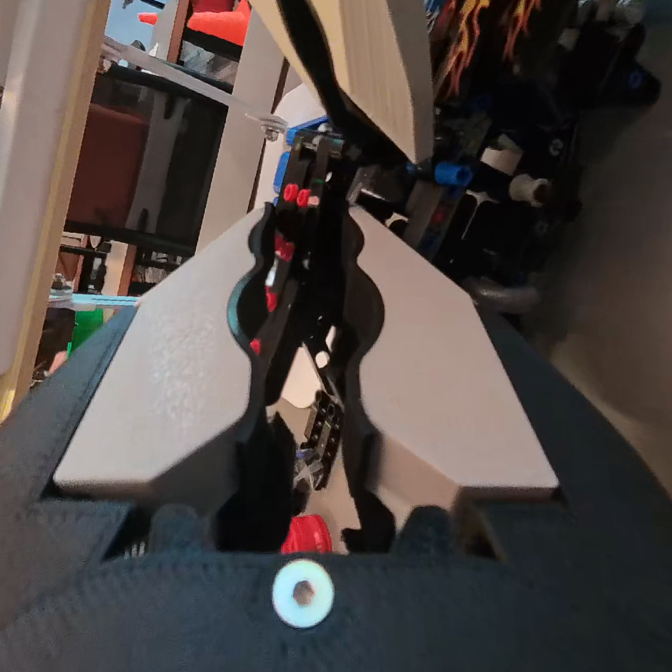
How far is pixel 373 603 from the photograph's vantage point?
5.4 cm

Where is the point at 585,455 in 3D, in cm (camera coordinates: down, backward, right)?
(1.5, -7.3, 3.4)

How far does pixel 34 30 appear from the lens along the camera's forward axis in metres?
0.187

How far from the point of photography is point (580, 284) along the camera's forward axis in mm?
157

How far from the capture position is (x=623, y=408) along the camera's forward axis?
14.6 centimetres

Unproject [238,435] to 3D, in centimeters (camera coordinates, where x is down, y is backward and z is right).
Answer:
(1.3, -7.2, -1.5)

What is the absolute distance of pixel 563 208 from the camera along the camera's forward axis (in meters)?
0.140

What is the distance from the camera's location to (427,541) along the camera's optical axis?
6.2 centimetres

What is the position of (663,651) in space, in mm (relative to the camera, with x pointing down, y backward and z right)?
(30, -56, 32)

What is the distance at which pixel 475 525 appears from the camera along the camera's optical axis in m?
0.066

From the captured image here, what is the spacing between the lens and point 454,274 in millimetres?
142

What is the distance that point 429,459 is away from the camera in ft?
0.231
